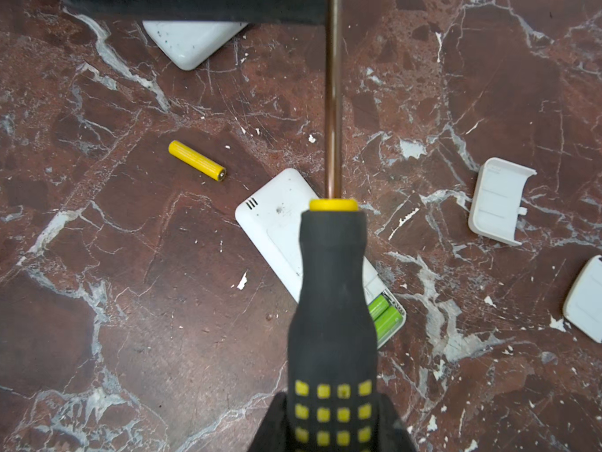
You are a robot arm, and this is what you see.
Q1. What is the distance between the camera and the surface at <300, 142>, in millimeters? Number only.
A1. 234

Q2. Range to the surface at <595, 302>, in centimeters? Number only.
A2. 19.1

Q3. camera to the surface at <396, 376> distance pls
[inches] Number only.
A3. 7.6

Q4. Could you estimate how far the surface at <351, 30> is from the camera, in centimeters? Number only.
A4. 25.3

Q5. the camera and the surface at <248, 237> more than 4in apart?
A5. yes

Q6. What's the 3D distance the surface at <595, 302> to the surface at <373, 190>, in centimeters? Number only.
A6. 17.3

